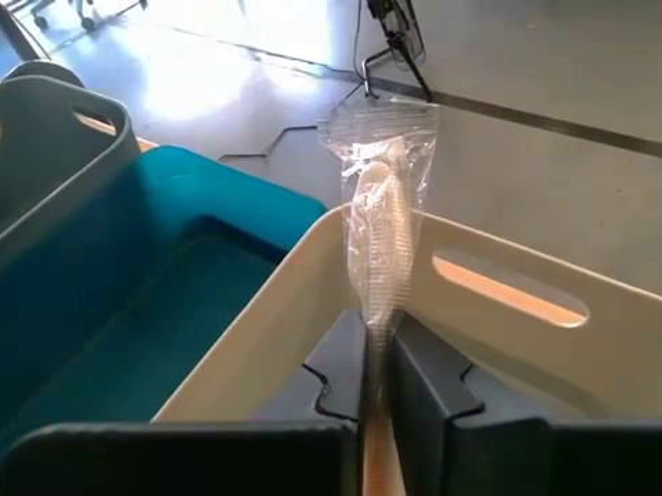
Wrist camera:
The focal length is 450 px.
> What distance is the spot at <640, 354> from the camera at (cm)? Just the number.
13.7
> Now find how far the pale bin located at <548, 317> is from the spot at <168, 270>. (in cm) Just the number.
20.9
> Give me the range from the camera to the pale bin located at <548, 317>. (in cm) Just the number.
16.7
